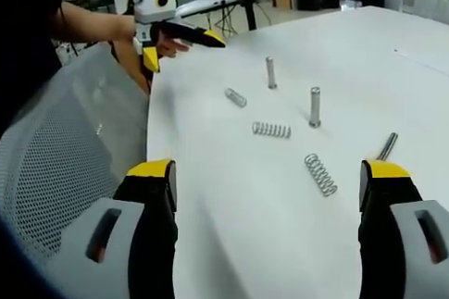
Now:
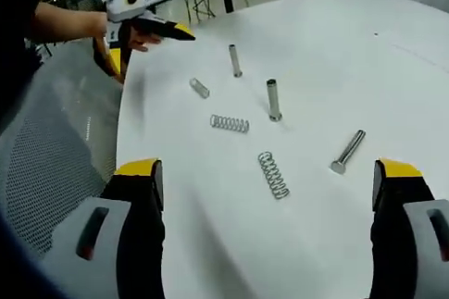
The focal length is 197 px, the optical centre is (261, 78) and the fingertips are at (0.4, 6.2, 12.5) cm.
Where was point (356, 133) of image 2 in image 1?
[390, 135]
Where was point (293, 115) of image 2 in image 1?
[331, 121]
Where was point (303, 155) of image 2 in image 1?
[344, 156]
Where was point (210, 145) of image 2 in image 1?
[251, 150]
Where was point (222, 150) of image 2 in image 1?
[264, 155]
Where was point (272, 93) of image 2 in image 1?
[315, 101]
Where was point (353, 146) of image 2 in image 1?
[388, 147]
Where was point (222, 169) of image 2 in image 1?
[268, 172]
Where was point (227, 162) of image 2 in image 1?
[272, 165]
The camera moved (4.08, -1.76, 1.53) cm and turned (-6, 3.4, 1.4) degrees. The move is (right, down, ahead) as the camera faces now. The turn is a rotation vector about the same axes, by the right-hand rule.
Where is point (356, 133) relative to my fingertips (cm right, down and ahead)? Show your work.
Match in image 1: (390, 135)
Lens distortion: too large to triangulate
Depth ≈ 20.1 cm
Right of the camera ≈ 11.0 cm
Down from the camera ≈ 6.4 cm
Offset = (right, down, depth) - fingertips = (11.0, 6.4, 20.1) - (0.4, 6.2, 12.5) = (10.6, 0.2, 7.6) cm
Between the fingers? no
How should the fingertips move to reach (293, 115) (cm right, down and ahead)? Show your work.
Match in image 1: (331, 121)
Lens distortion: too large to triangulate
Depth ≈ 25.4 cm
Right of the camera = (x - centre x) * depth / focal length = (293 - 261) * 25.4 / 197 = 4.1 cm
Down from the camera = (y - centre y) * depth / focal length = (115 - 78) * 25.4 / 197 = 4.8 cm
Offset = (right, down, depth) - fingertips = (4.1, 4.8, 25.4) - (0.4, 6.2, 12.5) = (3.7, -1.4, 12.9) cm
Between the fingers? no
